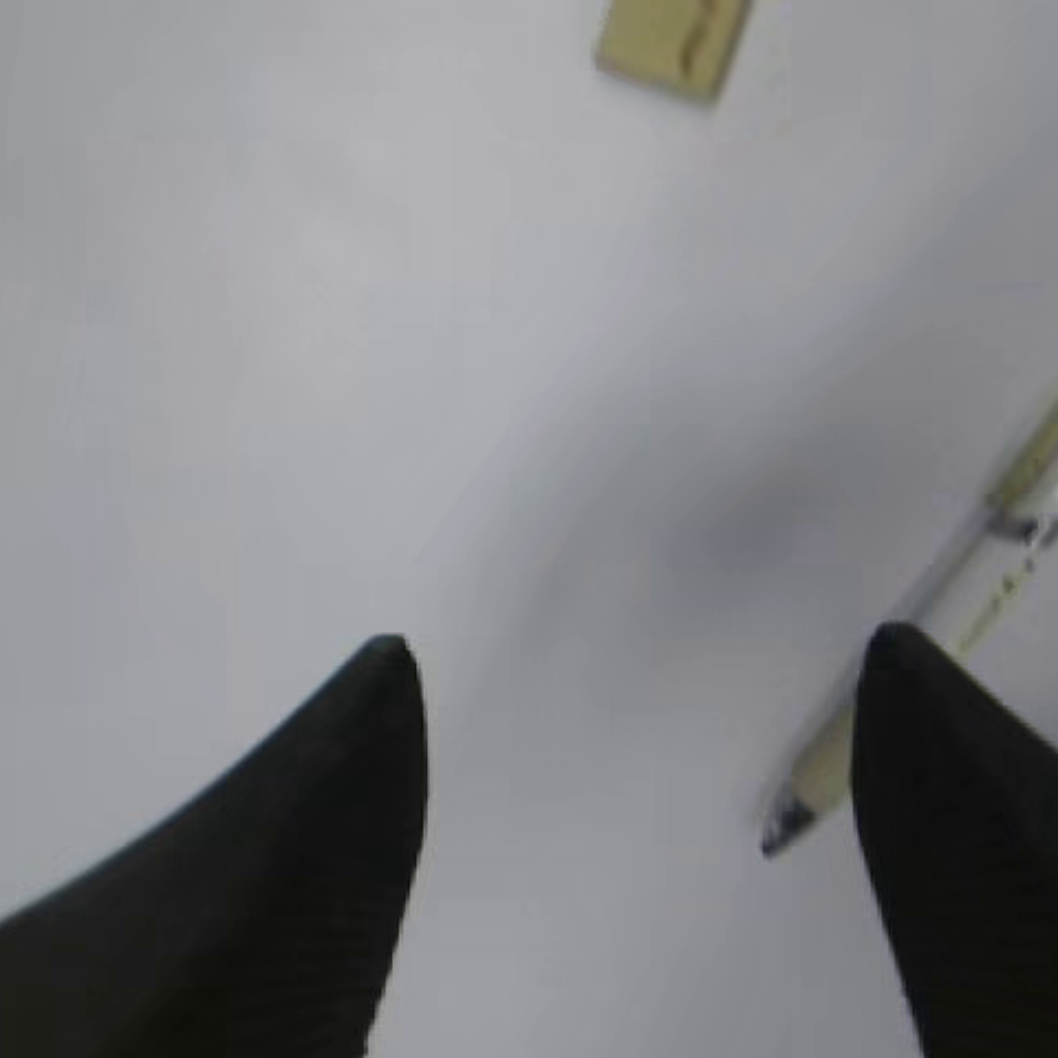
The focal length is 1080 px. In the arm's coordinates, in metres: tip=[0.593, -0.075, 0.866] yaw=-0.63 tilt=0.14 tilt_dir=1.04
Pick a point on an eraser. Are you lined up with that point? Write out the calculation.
Eraser: at (677, 45)
Where the gripper would land: (641, 489)
Offset right in the image ≈ 0.006 m
Offset up in the image ≈ 0.077 m
Image right, in the arm's axes = (cos(yaw), sin(yaw)) = (cos(-0.63), sin(-0.63)) = (0.808, -0.589)
Image up, in the arm's axes = (-sin(yaw), cos(yaw)) = (0.589, 0.808)
Move = offset right × image right + offset up × image up = 0.006 × (0.808, -0.589) + 0.077 × (0.589, 0.808) = (0.050, 0.059) m
New position = tip + move = (0.593, -0.075) + (0.050, 0.059) = (0.643, -0.016) m
Length of the move = √(0.050² + 0.059²) = 0.077 m
Lined up (within 0.02 m)? 0.077 ≥ 0.02, so no
